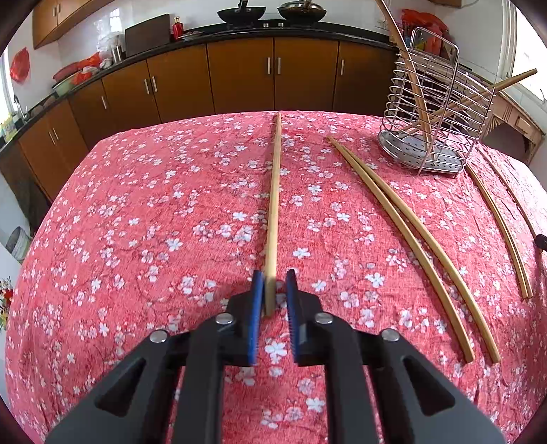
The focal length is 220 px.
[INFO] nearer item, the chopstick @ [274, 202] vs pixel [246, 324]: Pixel [246, 324].
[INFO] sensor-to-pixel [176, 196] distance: 17.8 cm.
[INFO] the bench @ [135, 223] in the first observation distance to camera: 15.8 cm.
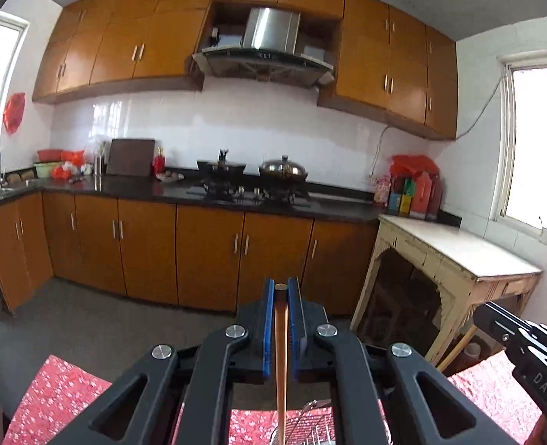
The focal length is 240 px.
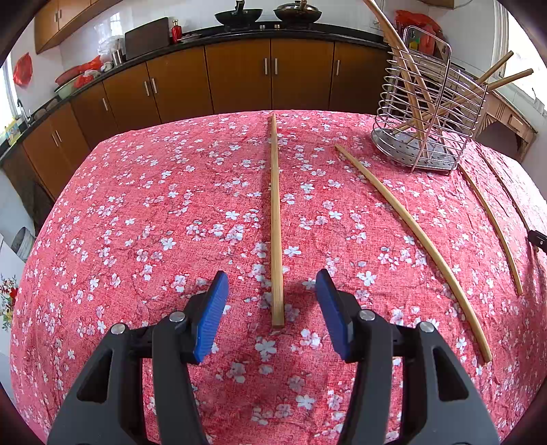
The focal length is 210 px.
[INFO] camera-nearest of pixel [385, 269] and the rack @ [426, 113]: Pixel [385, 269].
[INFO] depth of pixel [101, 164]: 21.7 cm.
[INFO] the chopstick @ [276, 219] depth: 15.1 cm.
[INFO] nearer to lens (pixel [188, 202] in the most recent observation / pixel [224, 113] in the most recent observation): Pixel [188, 202] in the most recent observation.
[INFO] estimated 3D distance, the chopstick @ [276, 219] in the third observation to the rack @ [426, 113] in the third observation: 19.6 cm.
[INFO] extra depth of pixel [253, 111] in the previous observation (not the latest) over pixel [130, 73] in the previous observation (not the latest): 50.4 cm.
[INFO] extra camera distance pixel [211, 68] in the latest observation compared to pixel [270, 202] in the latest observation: 77.9 cm.
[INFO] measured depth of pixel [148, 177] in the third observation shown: 19.4 cm.
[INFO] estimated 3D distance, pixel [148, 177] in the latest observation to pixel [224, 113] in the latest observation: 120.8 cm.
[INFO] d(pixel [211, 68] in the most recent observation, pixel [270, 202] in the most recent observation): 122.3 cm.
